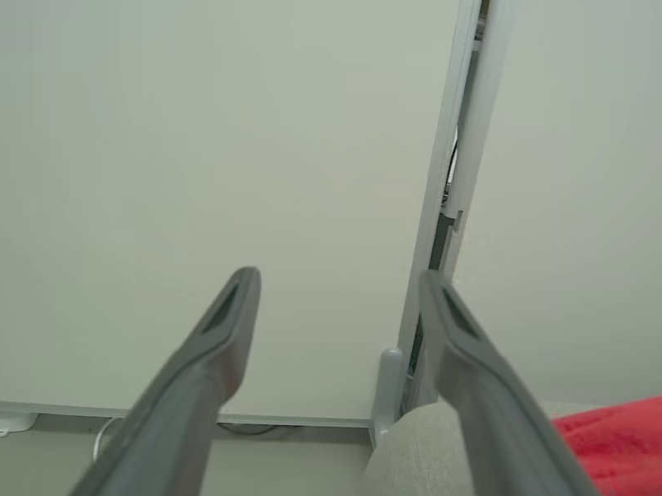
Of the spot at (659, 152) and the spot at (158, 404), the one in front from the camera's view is the spot at (158, 404).
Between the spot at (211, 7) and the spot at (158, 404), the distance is 595 millimeters.
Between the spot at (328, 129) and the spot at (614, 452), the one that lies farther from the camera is the spot at (328, 129).
